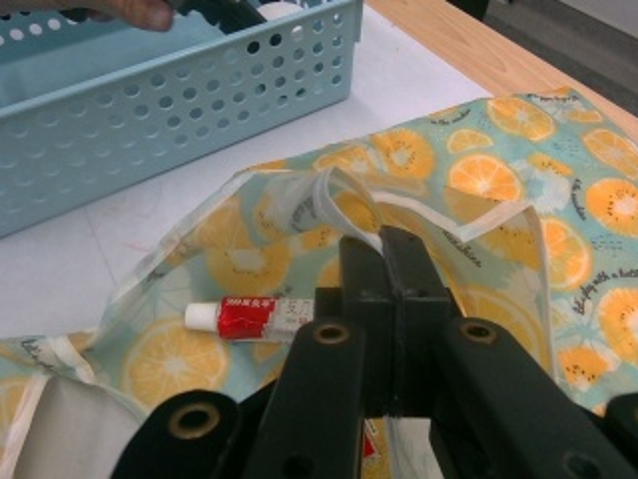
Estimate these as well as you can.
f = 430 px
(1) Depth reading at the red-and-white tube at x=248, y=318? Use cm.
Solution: 20.6
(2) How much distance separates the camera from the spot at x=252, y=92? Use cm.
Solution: 28.1
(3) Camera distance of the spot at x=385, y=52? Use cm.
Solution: 36.9
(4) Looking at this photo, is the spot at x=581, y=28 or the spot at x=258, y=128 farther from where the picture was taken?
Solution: spot at x=581, y=28
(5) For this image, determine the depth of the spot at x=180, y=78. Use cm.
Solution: 24.7
